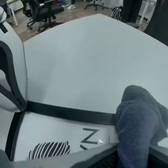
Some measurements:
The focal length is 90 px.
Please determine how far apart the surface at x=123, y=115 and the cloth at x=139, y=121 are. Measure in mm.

20 mm

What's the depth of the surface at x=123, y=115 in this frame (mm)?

87 mm

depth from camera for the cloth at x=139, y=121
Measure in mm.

70 mm

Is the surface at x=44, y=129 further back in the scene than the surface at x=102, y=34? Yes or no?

no

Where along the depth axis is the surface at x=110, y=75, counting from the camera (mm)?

167 mm

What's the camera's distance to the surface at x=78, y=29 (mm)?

289 mm

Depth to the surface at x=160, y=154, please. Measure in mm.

44 mm

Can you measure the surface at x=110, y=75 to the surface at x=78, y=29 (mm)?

205 mm

